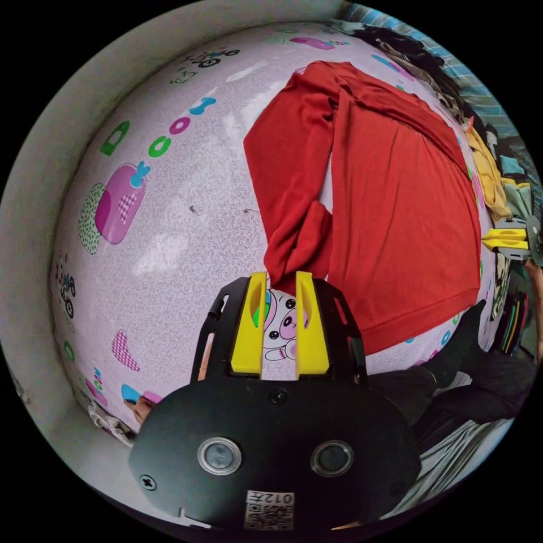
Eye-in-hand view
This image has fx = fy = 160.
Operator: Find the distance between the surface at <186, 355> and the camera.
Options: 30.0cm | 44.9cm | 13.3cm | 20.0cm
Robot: 20.0cm
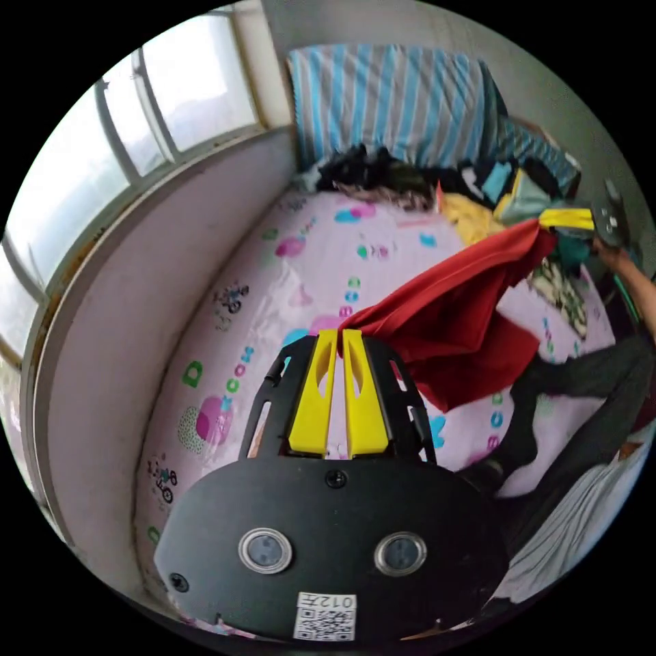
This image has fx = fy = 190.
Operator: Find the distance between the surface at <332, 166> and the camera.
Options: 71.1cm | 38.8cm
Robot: 71.1cm
